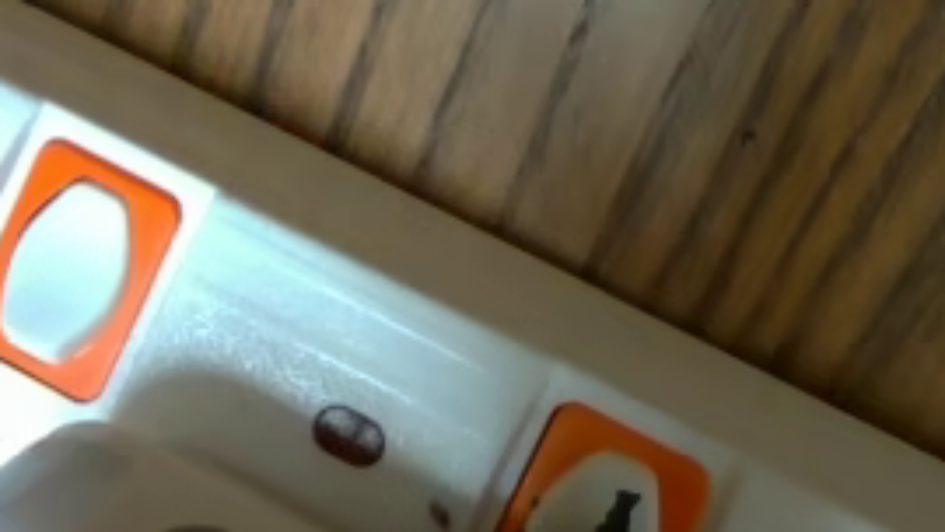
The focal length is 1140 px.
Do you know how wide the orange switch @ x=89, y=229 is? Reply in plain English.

The span of the orange switch @ x=89, y=229 from edge to edge is 1.5 cm.

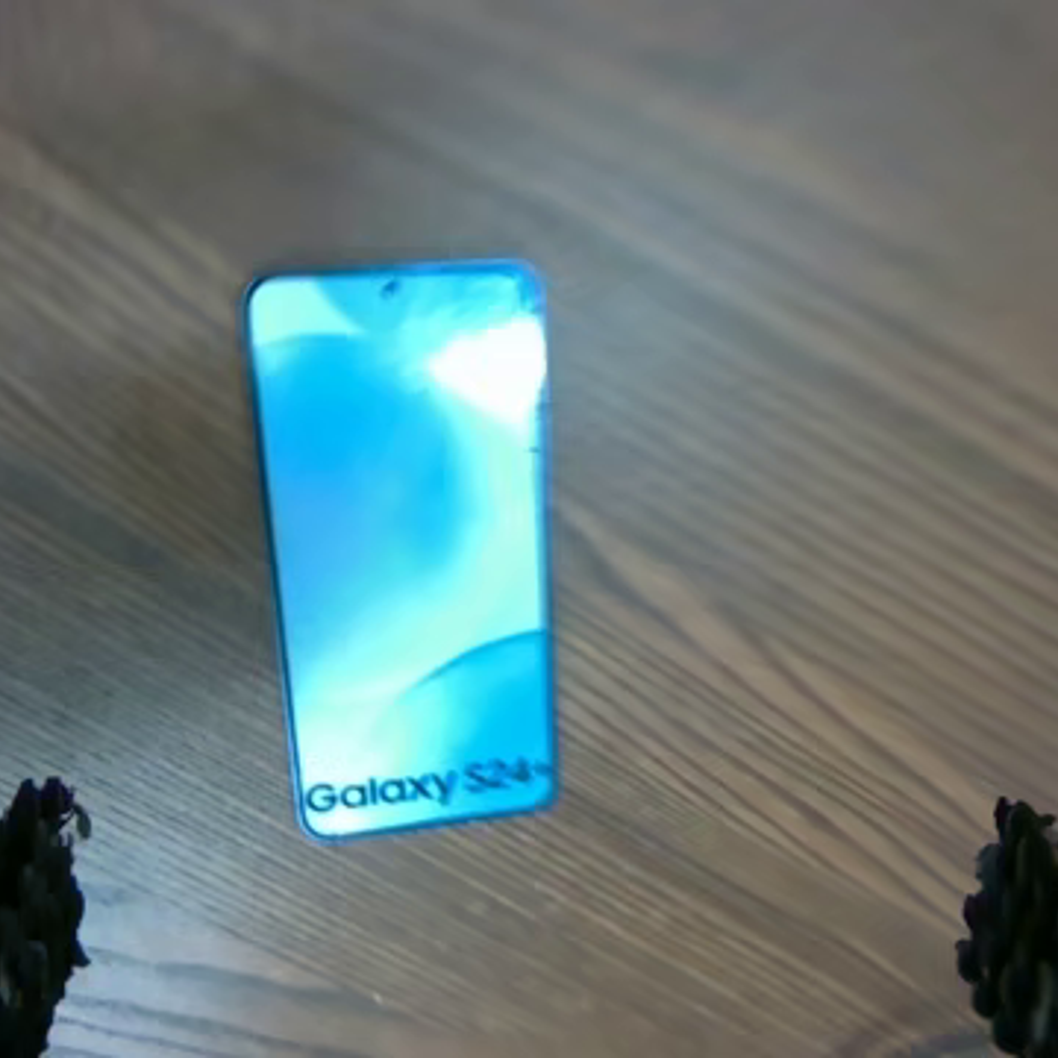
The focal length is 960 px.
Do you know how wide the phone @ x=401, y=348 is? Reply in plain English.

The span of the phone @ x=401, y=348 from edge to edge is 7.4 cm.

